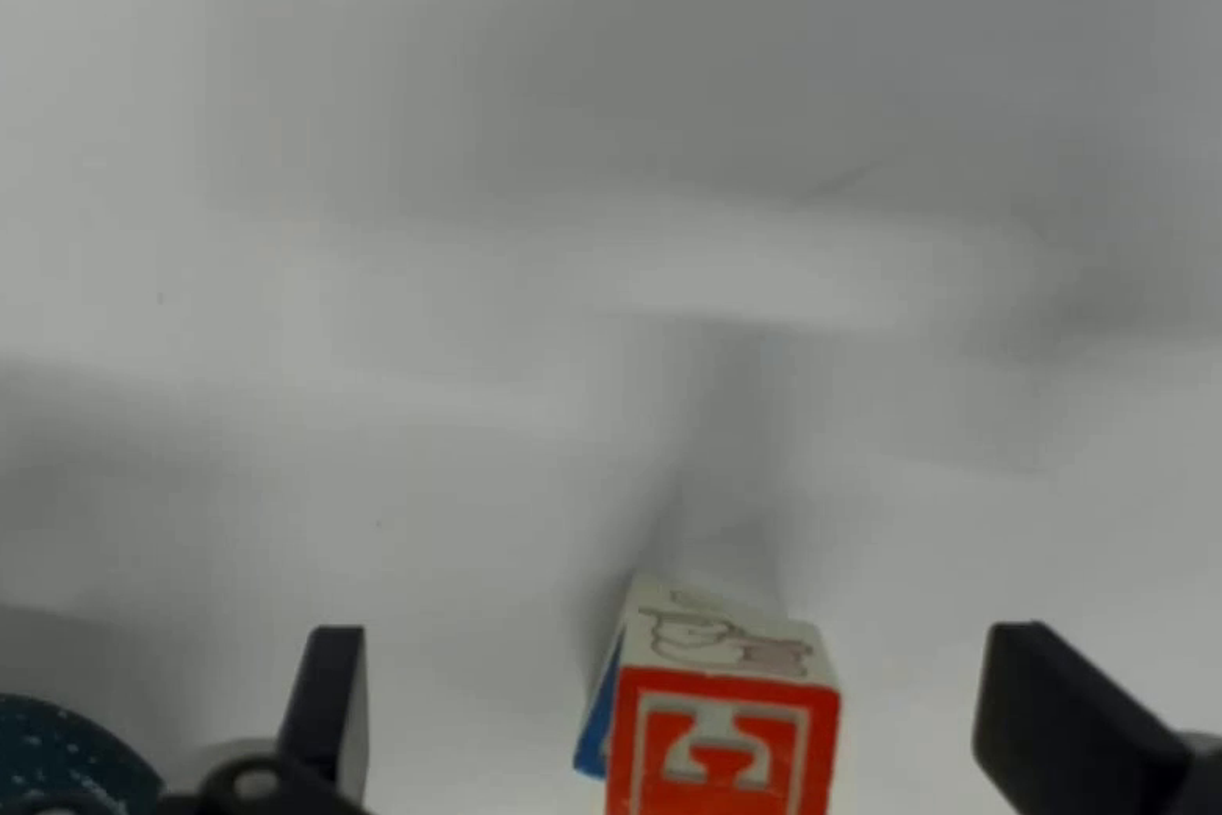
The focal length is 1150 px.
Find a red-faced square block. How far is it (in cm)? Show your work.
Location: (725, 742)
Opposite edges: (611, 762), (828, 789)
Size in the image = √((828 - 611)² + (789 - 762)²) = 219 px
Actual size ≈ 2.9 cm
Distance = focal length · actual size / size in the image = 1150 · 2.9 / 219 = 15.2 cm
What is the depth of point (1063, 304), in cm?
19.2
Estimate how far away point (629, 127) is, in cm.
19.9
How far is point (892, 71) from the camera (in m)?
0.189
